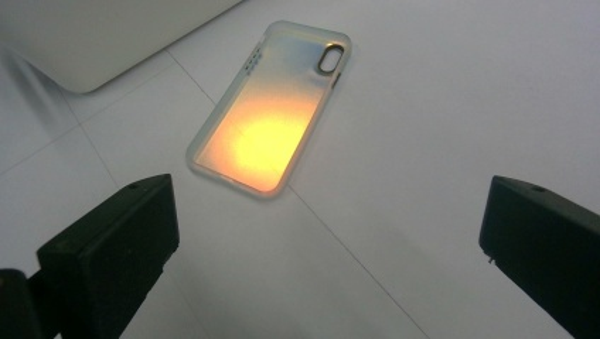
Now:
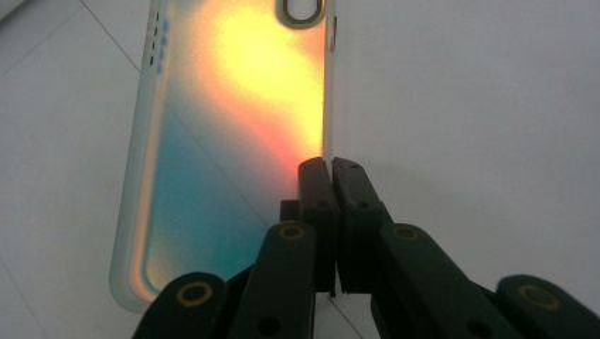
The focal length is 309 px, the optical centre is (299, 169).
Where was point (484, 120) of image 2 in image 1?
[382, 117]
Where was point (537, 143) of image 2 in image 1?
[407, 126]
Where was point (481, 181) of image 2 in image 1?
[380, 143]
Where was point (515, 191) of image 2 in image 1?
[397, 148]
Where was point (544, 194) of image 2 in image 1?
[410, 149]
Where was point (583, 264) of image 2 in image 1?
[429, 180]
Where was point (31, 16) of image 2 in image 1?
[148, 67]
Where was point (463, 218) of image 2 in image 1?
[371, 160]
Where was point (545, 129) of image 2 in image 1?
[411, 120]
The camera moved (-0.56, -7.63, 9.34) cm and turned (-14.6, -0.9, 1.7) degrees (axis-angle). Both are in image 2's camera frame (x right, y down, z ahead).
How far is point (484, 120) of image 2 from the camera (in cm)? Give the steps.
Same point in image 1: (382, 117)
Lens distortion: small
Without the rotation = (382, 117) rotated by (14.6, 0.9, -1.7) degrees = (391, 27)
Shift in x = 391 - 484 = -93 px
Pixels from centre = 391 - 299 = 92 px
Depth = (focal length * move right - pixels from centre * move ahead) / shift = (309 * (-0.56) - 92 * 9.34) / (-93) = (-173.04 - 859.28) / (-93) = -1032.32 / (-93) = 11.1 cm
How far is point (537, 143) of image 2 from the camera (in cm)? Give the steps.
Same point in image 1: (407, 126)
Lens distortion: small
Without the rotation = (407, 126) rotated by (14.6, 0.9, -1.7) degrees = (418, 37)
Shift in x = 418 - 537 = -119 px
Pixels from centre = 418 - 299 = 119 px
Depth = (focal length * move right - pixels from centre * move ahead) / shift = (309 * (-0.56) - 119 * 9.34) / (-119) = (-173.04 - 1111.46) / (-119) = -1284.5 / (-119) = 10.8 cm
